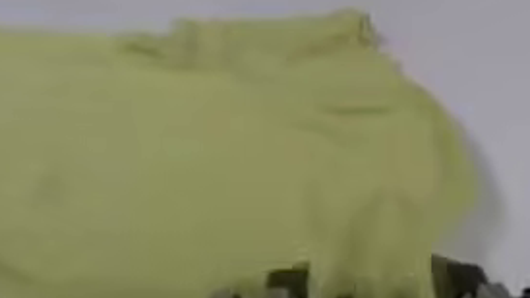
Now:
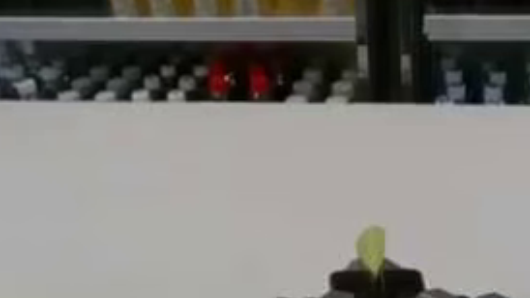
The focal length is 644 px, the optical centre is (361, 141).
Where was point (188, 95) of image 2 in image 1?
out of view
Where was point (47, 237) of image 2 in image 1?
[92, 17]
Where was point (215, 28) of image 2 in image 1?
out of view
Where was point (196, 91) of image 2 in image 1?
out of view
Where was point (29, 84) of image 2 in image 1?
out of view
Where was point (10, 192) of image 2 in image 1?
out of view
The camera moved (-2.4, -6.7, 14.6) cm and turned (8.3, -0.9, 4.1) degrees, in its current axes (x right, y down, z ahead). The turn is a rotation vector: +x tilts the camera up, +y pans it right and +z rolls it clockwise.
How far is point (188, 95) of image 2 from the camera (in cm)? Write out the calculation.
Same point in image 1: out of view, so can't triangulate
Depth ≈ 117.3 cm
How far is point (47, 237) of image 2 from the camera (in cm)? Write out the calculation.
Same point in image 1: (92, 17)
Lens distortion: small
Without the rotation = (92, 17) rotated by (-8.3, 0.9, -4.1) degrees = (103, 131)
Disparity in y = 131 - 237 = -106 px
Pixels from centre = 131 - 141 = -10 px
Depth = (focal length * move down - pixels from centre * move ahead) / disparity = (644 * (-6.7) - (-10) * 14.6) / (-106) = (-4314.8 - (-146)) / (-106) = -4168.8 / (-106) = 39.3 cm
